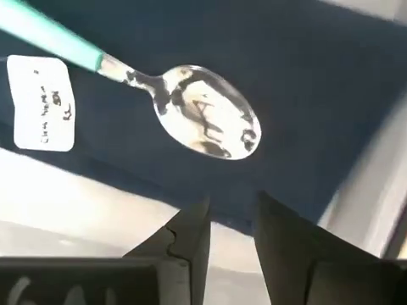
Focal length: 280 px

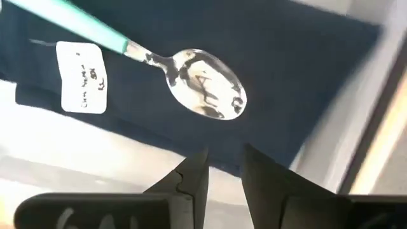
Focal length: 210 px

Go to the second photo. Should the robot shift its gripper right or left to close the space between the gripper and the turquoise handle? Left
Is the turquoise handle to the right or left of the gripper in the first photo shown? Left
